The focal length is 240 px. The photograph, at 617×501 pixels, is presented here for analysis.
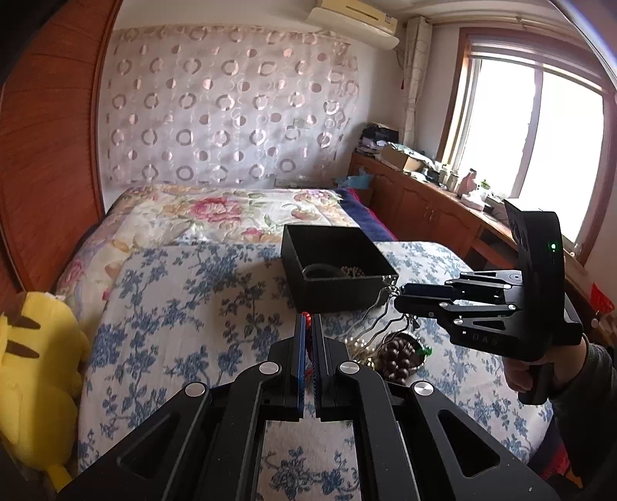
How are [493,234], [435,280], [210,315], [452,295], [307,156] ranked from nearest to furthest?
[452,295], [210,315], [435,280], [493,234], [307,156]

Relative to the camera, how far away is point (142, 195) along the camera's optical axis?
102.9cm

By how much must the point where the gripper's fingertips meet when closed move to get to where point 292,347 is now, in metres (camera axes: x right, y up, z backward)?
(-0.007, -0.001, 0.035)

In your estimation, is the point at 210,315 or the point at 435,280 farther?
the point at 435,280

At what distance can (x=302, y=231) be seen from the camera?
35.6 cm

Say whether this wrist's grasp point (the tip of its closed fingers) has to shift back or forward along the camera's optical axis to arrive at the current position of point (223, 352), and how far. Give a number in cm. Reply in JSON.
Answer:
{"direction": "forward", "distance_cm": 9.1}

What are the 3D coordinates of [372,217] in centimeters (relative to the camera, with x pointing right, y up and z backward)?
(37.4, 26.1, -133.4)

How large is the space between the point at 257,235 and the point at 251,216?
227 millimetres

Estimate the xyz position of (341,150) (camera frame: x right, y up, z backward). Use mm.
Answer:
(331, 1106, -2160)

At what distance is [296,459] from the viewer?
146 millimetres

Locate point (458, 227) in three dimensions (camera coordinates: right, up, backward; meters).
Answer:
(0.951, 0.223, -1.278)

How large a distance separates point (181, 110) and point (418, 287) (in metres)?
2.099

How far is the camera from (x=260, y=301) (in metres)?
0.290

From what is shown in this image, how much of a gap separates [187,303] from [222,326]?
58 mm

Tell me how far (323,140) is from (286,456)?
2.291 metres

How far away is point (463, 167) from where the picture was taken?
165.4cm

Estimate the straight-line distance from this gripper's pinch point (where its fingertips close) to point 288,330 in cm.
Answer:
14.0

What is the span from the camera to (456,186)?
1.501m

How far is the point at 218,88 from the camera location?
144.5 cm

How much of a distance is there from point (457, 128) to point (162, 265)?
2297mm

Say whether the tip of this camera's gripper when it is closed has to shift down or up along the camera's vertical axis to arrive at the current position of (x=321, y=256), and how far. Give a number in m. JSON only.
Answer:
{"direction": "up", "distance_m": 0.045}

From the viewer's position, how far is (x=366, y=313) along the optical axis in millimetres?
304

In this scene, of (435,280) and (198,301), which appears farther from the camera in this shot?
(435,280)

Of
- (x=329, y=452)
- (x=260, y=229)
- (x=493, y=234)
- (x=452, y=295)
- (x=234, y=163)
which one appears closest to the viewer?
(x=329, y=452)

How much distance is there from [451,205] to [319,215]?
88.2 centimetres

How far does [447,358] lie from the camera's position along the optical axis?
25.5 centimetres
